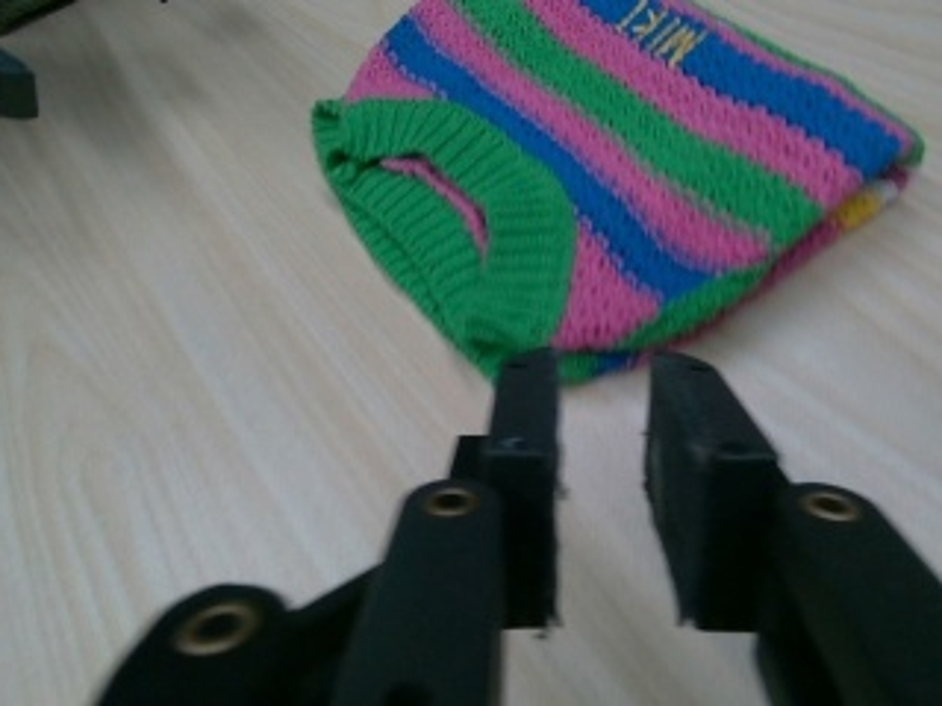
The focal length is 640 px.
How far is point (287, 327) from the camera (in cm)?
19.0
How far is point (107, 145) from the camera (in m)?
0.25
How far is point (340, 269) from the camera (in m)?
0.20
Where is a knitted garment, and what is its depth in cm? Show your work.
Position in the image: (596, 163)
Endpoints: (395, 279), (753, 36)
Apparent size = sqrt((753 - 395)**2 + (279 - 36)**2) = 433 px
Actual size ~ 13.0 cm
Distance from the camera = focal length * actual size / apparent size = 640 * 13.0 / 433 = 19.2 cm
